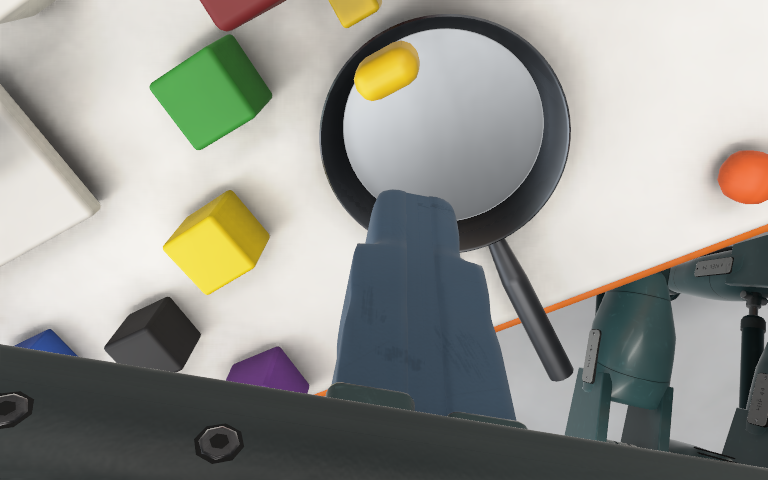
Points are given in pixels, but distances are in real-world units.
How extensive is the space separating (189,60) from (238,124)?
0.052m

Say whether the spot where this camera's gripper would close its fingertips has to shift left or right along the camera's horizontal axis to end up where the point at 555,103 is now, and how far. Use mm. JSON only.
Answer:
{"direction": "right", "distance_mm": 117}

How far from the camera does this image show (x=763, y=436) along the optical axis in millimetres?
835

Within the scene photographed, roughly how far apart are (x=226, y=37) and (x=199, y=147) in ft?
0.270

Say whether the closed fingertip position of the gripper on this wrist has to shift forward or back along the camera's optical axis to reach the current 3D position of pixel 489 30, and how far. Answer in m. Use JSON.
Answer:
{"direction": "forward", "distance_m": 0.244}

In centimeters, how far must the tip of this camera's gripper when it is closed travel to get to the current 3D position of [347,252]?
36.8

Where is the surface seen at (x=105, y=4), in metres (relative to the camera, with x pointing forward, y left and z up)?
(0.429, 0.207, 0.175)

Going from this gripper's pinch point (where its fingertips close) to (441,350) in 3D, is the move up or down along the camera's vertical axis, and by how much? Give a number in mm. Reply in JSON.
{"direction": "down", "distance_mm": 22}

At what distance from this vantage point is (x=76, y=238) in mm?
531

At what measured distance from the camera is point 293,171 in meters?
0.484

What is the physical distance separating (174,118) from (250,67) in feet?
0.226

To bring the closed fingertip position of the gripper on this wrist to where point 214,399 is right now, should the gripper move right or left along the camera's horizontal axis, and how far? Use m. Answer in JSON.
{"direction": "left", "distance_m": 0.025}

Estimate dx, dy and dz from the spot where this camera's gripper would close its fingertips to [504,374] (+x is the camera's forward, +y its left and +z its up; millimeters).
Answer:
(-58, -13, -26)

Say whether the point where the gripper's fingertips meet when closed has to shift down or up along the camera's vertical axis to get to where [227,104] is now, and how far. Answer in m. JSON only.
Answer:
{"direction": "up", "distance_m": 0.091}

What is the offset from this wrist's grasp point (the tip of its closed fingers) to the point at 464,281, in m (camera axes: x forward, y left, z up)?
(-0.038, -0.009, -0.012)

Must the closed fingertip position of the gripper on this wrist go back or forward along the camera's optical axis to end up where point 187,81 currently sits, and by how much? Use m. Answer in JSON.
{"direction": "forward", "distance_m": 0.243}

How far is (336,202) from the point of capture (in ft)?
1.623

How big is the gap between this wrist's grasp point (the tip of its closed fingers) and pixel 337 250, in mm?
369

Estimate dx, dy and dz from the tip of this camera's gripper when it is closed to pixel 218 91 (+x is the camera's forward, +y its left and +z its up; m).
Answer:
(0.245, 0.121, 0.099)

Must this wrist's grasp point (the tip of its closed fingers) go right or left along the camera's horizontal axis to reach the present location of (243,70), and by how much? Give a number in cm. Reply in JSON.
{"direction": "left", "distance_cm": 10.8}
